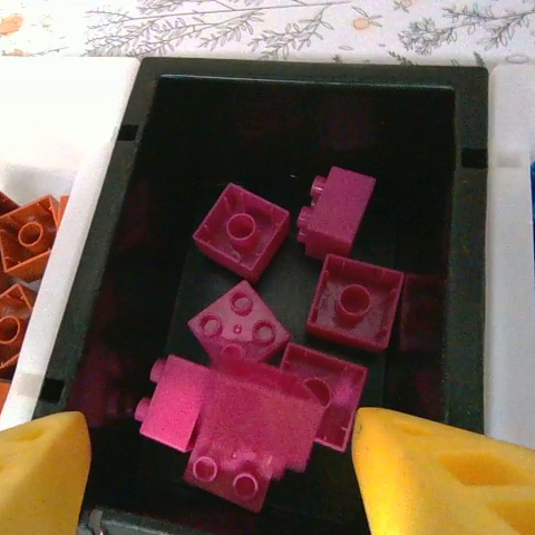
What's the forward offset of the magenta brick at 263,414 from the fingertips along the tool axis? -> 5.2 cm or so.
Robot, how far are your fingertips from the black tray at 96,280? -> Estimated at 6.6 cm.
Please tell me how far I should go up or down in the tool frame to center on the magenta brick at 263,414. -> The gripper should go 4.5 cm down.
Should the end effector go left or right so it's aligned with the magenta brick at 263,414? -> The answer is right.
